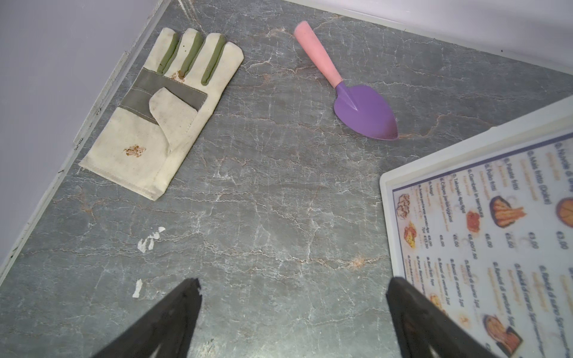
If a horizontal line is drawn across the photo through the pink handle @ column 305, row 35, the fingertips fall below it.
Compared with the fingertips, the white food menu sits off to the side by 6.1 inches right.
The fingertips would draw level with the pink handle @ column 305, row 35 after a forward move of 11.5 inches.
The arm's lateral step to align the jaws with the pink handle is 1.0 inches right.
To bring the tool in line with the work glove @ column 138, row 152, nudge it left.
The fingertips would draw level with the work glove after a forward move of 8.3 inches.
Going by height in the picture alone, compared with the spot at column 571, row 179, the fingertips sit lower.
